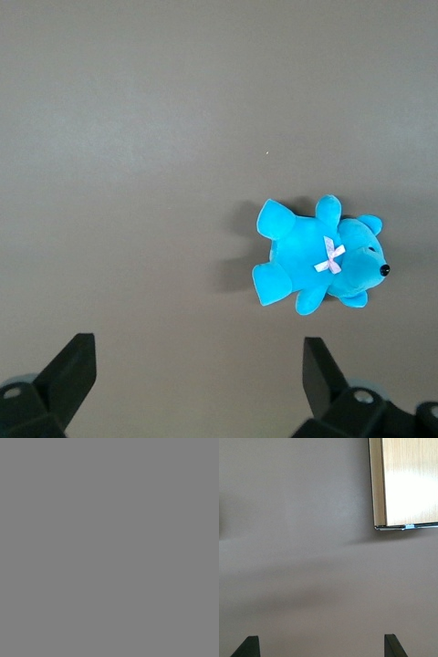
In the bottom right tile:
> find the forward offset of the crate at (428, 478) from the fingertips along the tool axis
[inches]
13.3 inches
> Find the left/right offset of the crate at (428, 478) relative to the tips of the gripper. [inches]
8.2 inches to the right
> wrist camera vertical offset from the gripper axis to the crate at (428, 478)
[inches]
7.7 inches up
